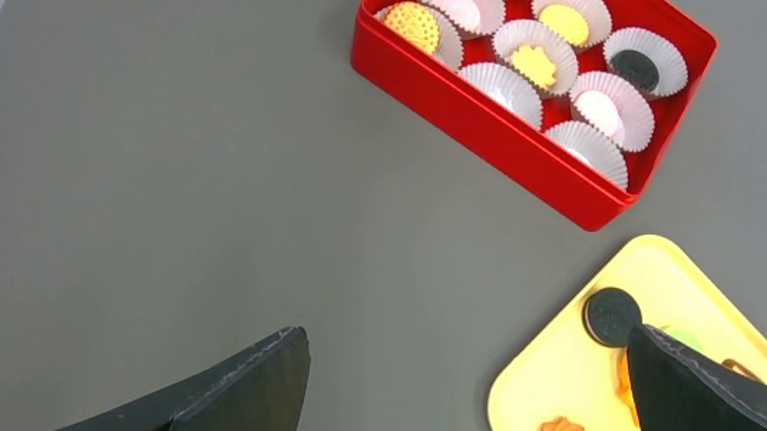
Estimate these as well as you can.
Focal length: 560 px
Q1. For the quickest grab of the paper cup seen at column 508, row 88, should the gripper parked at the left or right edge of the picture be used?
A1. right

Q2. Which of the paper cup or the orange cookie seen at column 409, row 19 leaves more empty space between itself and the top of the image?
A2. the paper cup

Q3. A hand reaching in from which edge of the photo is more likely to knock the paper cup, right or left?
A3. right

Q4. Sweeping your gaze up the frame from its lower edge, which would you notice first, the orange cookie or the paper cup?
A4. the paper cup

